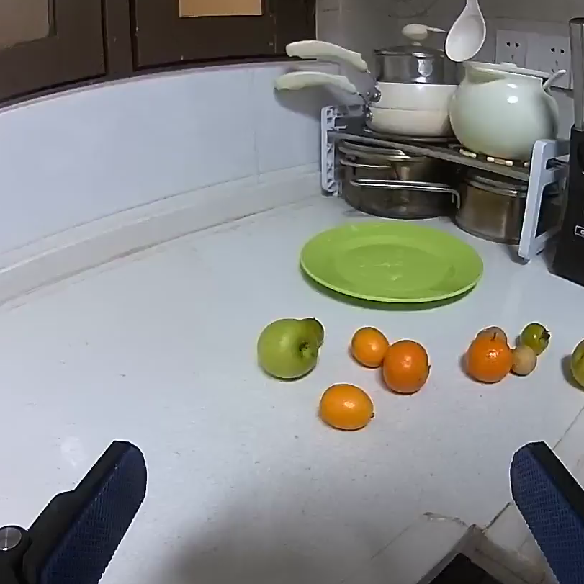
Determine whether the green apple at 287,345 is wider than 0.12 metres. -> no
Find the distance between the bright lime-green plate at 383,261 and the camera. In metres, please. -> about 0.56 metres
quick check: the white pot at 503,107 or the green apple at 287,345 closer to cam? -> the green apple
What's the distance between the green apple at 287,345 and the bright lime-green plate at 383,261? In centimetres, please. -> about 25 centimetres
